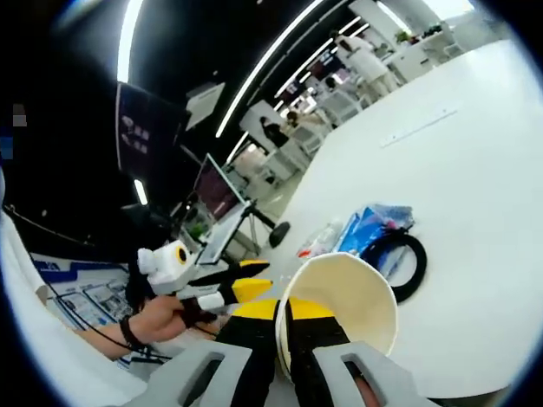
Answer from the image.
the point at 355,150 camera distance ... 0.622 m
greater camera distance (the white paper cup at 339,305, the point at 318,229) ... the point at 318,229
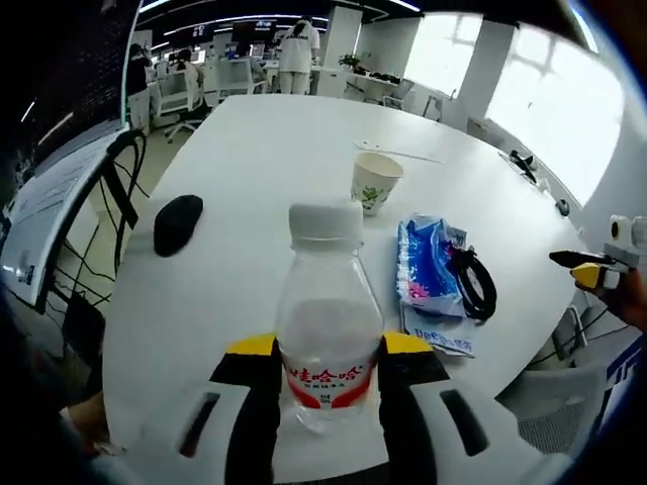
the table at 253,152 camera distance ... 0.408 m
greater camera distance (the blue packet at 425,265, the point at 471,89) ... the point at 471,89
